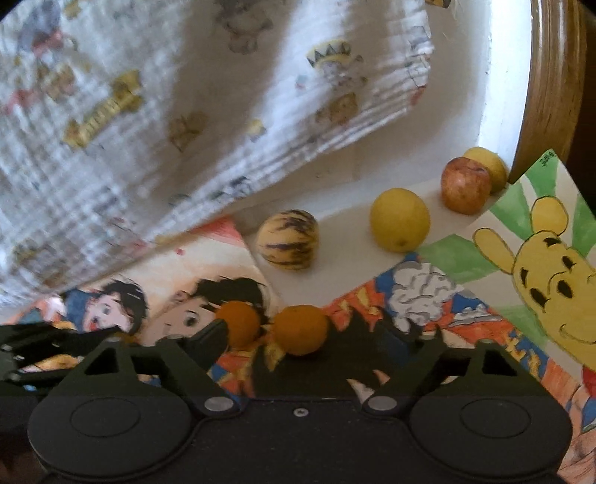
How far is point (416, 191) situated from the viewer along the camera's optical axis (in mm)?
312

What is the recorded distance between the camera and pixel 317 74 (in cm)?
17.7

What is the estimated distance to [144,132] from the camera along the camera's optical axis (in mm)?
157

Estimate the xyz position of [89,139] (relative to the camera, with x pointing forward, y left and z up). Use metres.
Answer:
(0.139, 0.147, 0.082)

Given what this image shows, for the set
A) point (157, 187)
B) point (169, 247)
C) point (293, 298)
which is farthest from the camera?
point (169, 247)

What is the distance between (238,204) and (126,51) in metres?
0.172

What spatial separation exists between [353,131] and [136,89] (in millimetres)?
180

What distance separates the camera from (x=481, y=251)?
0.796 feet

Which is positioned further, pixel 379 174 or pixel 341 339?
pixel 379 174

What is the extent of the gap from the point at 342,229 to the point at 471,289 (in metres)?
0.137

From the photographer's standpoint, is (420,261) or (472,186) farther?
(472,186)

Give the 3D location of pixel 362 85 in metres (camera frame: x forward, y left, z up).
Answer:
(0.199, -0.051, 0.144)

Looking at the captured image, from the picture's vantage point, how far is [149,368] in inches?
2.94

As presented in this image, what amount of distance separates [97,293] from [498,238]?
0.433 meters

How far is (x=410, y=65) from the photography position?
197 mm

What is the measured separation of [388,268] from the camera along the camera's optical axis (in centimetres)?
23.7

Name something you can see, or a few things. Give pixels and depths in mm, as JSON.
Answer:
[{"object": "reddish apple", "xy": [466, 185], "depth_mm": 260}, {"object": "striped melon-like fruit", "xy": [288, 239], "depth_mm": 218}, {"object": "yellow lemon", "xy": [399, 220], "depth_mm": 226}]

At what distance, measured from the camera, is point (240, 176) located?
0.221 metres
